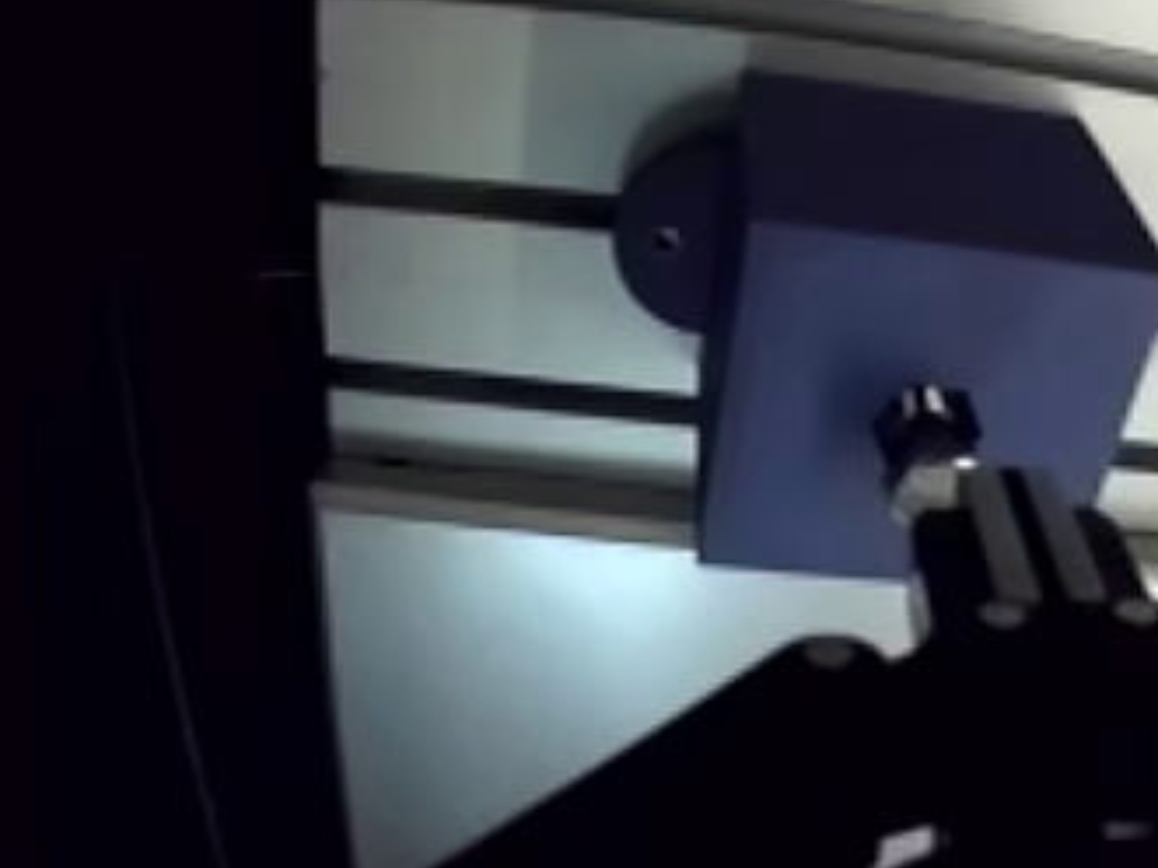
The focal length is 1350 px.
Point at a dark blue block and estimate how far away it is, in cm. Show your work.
Position in the image: (953, 267)
Endpoints: (721, 315), (1136, 374)
Size in pixels = sqrt((1136 - 721)**2 + (374 - 315)**2) = 419 px
Real size ~ 7.5 cm
Depth = focal length * real size / size in pixels = 1350 * 7.5 / 419 = 24.2 cm
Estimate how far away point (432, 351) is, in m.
0.310
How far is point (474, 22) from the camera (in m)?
0.266
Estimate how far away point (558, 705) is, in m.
0.361
